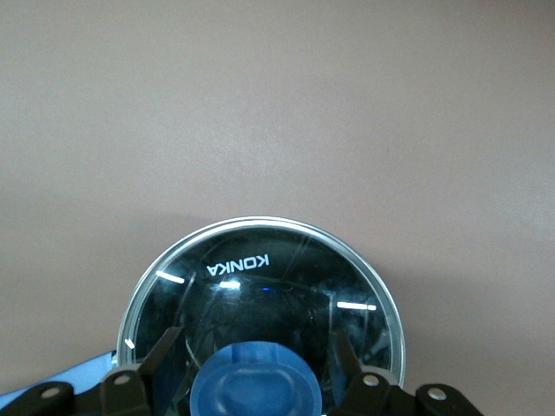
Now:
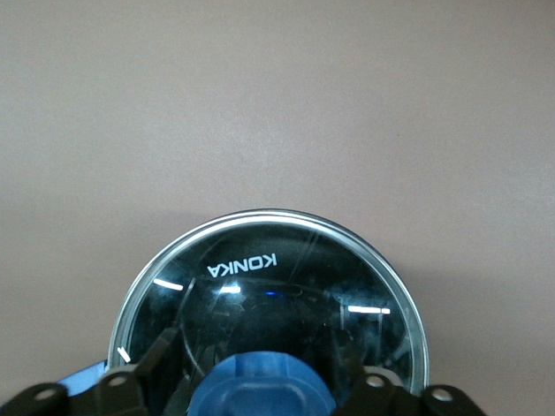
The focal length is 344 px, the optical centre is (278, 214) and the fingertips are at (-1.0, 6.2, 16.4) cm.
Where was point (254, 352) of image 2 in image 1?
[249, 342]
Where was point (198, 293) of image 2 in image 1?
[198, 290]
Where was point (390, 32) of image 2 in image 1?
[383, 53]
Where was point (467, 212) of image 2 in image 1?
[449, 223]
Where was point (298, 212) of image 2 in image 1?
[293, 219]
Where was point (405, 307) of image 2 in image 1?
[384, 308]
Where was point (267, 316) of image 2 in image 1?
[260, 310]
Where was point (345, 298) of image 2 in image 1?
[330, 294]
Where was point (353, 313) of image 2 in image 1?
[338, 308]
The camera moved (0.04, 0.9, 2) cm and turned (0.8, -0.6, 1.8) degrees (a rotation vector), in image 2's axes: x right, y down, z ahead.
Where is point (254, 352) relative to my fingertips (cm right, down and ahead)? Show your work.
In image 1: (249, 342)
Lens distortion: small
Without the rotation = (249, 342) rotated by (-0.8, 0.6, -1.8) degrees = (257, 348)
Parallax in y = 348 - 352 = -4 px, too small to triangulate
Depth ≈ 13.9 cm
Right of the camera = (x - centre x) · depth / focal length = (254 - 278) · 13.9 / 344 = -1.0 cm
Down from the camera = (y - centre y) · depth / focal length = (352 - 214) · 13.9 / 344 = 5.6 cm
From the fingertips = (right, down, depth) - fingertips = (-1.0, 5.6, 13.9) - (-1.0, 6.2, 16.4) = (0.0, -0.6, -2.5) cm
Is that point where the fingertips would close? yes
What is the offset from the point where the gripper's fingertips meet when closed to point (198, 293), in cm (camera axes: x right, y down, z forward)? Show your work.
In image 1: (198, 290)
Lens distortion: small
Without the rotation = (198, 290) rotated by (-0.8, 0.6, -1.8) degrees = (204, 297)
Parallax in x = 204 - 198 = 6 px, too small to triangulate
Depth ≈ 16.5 cm
Right of the camera = (x - centre x) · depth / focal length = (198 - 278) · 16.5 / 344 = -3.8 cm
Down from the camera = (y - centre y) · depth / focal length = (293 - 214) · 16.5 / 344 = 3.8 cm
From the fingertips = (right, down, depth) - fingertips = (-3.8, 3.8, 16.5) - (-1.0, 6.2, 16.4) = (-2.8, -2.4, 0.1) cm
Is that point where the fingertips would close? no
